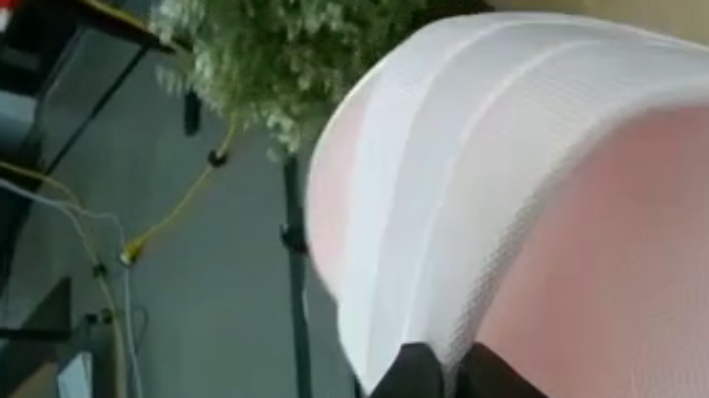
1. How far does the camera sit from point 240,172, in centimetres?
Looks like 250 cm.
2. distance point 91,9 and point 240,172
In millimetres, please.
That's roughly 733 mm.
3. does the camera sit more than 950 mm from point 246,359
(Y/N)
Y.
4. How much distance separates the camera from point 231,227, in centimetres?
It's 249 cm away.
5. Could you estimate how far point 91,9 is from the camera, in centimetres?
The camera is 239 cm from point 91,9.
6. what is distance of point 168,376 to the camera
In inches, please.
105 in from the camera.
